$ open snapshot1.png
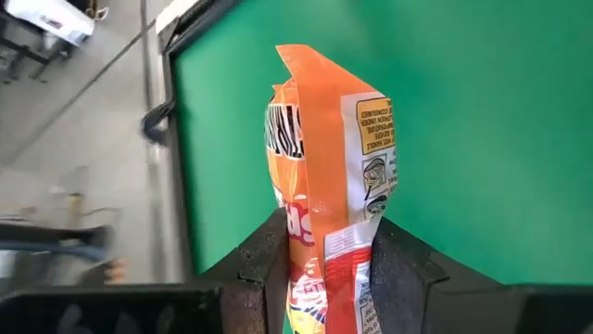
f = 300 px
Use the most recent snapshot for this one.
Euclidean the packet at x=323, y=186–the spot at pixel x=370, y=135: 19 millimeters
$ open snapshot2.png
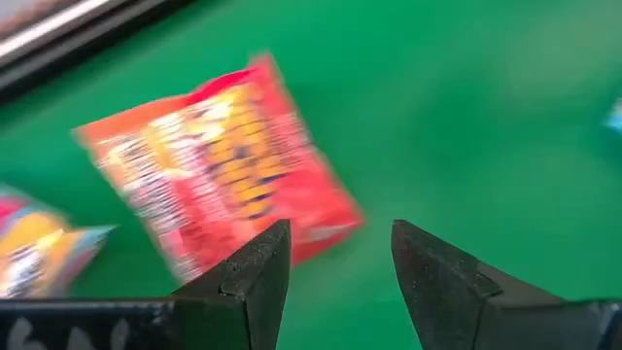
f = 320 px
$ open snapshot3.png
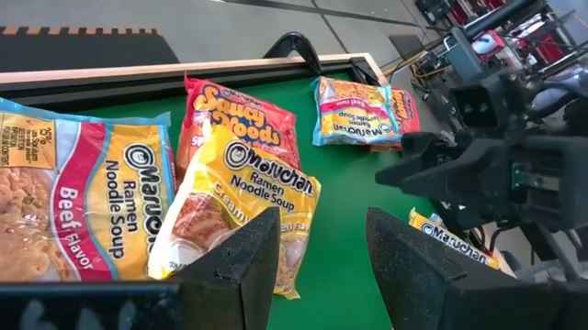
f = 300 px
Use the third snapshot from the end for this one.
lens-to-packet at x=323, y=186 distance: 80 millimeters
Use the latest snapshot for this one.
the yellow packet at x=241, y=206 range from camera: 234 millimeters
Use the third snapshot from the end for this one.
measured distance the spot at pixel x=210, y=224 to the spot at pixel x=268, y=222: 317 millimeters
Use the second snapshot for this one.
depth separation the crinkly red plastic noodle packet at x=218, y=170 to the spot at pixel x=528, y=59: 90 millimeters
